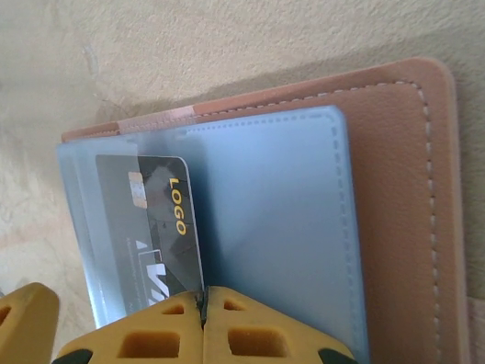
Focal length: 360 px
1. Suppose the picture is rotated 270 degrees counterclockwise. Is the card holder at <399, 105> then in the bottom or top half?
a. top b. bottom
b.
2. If the gripper is at the image centre, which way, right or left, must it move in the image to get away from the black credit card at <145, 189>?
a. right b. left
a.
3. If the left and right halves of the photo were swapped, would the part of the card holder at <399, 105> end up in the left half?
a. yes b. no
a.
